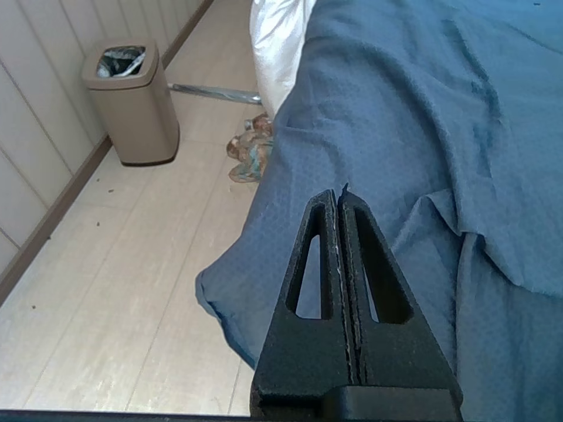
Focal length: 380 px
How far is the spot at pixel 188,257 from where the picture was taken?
roughly 110 cm

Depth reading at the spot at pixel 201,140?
roughly 144 cm

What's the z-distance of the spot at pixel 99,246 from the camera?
roughly 114 cm

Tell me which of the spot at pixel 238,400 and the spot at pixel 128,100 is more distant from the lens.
the spot at pixel 128,100

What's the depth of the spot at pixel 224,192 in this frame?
roughly 126 cm

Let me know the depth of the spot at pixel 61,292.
roughly 105 cm

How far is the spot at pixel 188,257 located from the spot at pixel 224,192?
roughly 26 cm

